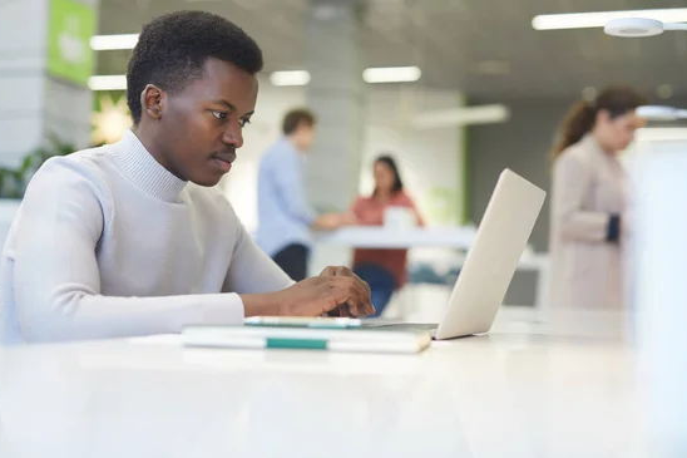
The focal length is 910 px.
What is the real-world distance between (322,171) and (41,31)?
10.6 feet

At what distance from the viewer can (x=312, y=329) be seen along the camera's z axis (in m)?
0.85

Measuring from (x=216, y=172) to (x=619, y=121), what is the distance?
6.36 feet

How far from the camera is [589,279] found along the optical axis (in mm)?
2907

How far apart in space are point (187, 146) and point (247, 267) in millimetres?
289

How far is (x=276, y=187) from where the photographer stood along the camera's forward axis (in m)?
4.80

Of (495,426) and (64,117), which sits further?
(64,117)

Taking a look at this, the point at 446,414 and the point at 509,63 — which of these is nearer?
the point at 446,414

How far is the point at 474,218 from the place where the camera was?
12152mm

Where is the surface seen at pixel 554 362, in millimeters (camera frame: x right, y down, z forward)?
(187, 117, 804)

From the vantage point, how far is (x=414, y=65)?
33.8 ft

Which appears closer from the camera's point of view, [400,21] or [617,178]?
[617,178]

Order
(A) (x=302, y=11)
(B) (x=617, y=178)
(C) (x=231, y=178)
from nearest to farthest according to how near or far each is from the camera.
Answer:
(B) (x=617, y=178) → (A) (x=302, y=11) → (C) (x=231, y=178)

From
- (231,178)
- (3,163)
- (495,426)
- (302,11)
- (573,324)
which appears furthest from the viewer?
(231,178)

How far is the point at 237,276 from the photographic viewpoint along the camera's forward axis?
60.0 inches

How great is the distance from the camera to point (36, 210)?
112cm

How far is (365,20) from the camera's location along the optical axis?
8.16 meters

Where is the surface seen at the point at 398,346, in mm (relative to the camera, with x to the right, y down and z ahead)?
(49, 107, 825)

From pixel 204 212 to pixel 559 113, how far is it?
1088cm

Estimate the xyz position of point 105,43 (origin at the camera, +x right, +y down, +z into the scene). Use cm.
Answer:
(-221, -173, 842)

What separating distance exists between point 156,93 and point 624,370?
2.74 feet

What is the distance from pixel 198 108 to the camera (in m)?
1.30

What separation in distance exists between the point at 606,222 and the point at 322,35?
206 inches
